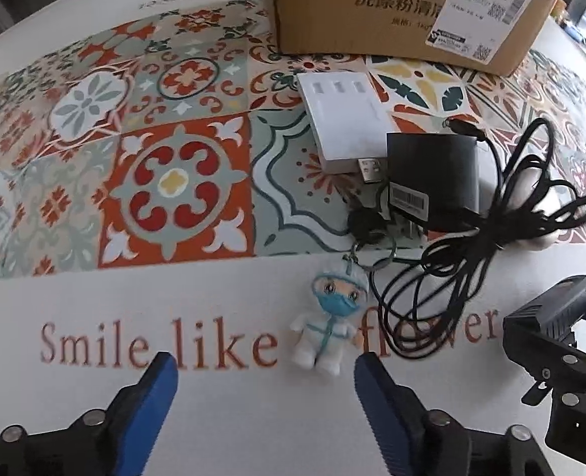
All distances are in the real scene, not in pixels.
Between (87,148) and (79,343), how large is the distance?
0.465 ft

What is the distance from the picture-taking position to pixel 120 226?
0.165 m

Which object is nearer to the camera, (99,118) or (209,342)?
(209,342)

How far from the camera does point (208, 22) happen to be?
24.5cm

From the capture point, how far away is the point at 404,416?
72mm

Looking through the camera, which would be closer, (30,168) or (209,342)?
(209,342)

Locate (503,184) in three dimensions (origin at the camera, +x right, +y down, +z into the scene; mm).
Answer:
(85, -24, 103)

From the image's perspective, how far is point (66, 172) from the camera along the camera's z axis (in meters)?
0.180

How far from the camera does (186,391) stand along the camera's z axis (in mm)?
135

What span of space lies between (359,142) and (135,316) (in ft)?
0.518

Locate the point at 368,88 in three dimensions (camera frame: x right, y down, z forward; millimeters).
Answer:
(52, -102, 188)

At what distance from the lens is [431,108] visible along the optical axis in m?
0.207

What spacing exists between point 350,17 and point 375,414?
240 millimetres

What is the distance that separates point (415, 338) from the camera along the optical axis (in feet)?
0.486

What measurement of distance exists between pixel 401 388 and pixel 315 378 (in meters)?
0.064

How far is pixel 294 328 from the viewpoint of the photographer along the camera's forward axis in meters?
0.138

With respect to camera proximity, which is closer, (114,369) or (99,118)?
(114,369)

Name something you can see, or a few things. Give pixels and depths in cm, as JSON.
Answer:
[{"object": "patterned cloth", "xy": [177, 182], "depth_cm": 17.5}]
